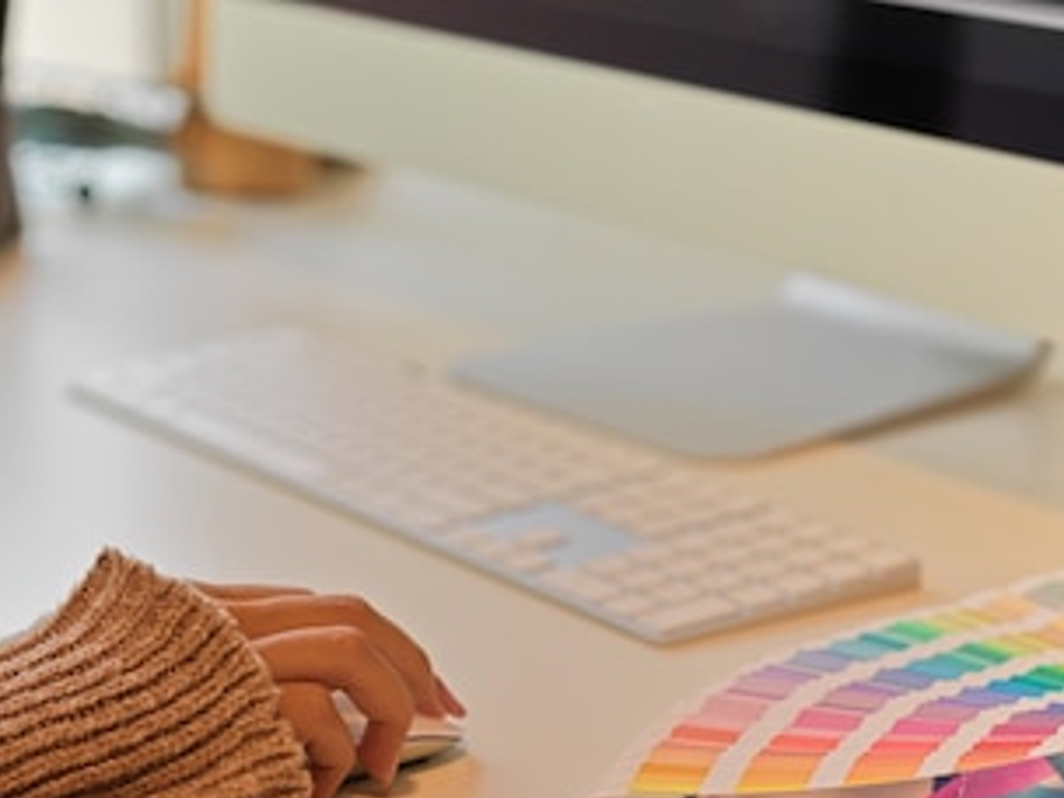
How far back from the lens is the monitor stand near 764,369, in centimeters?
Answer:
194.7 centimeters
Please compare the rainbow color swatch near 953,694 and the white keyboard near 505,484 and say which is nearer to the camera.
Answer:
The rainbow color swatch
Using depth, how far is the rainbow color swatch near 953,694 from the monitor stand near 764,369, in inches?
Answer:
17.9 inches
